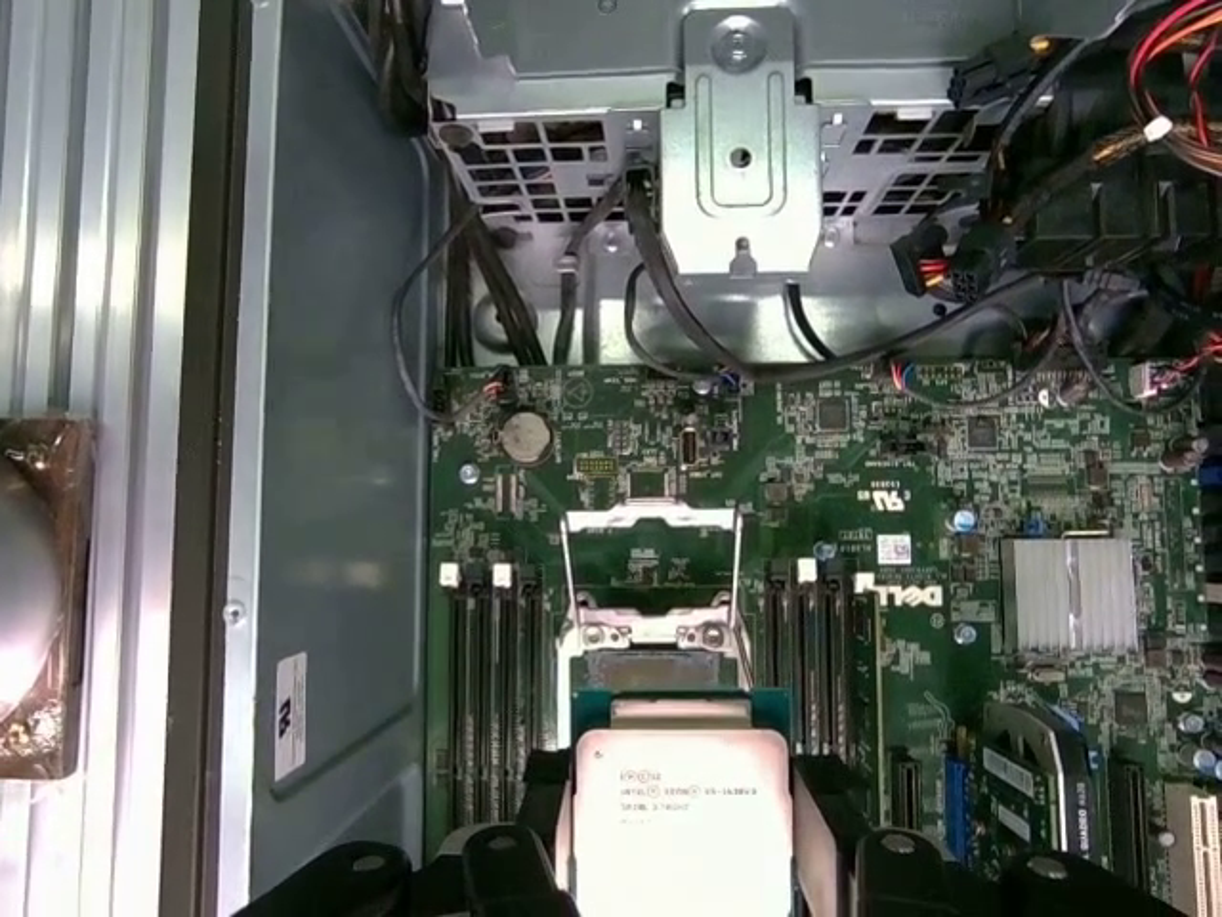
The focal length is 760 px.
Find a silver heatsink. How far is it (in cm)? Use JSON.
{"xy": [1070, 595], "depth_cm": 28.0}
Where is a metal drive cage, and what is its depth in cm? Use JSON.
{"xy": [736, 115], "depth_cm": 22.9}
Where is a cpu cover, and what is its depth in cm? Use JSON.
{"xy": [653, 627], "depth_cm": 29.0}
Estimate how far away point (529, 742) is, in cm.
29.5
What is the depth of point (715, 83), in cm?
23.0
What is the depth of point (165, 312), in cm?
32.7
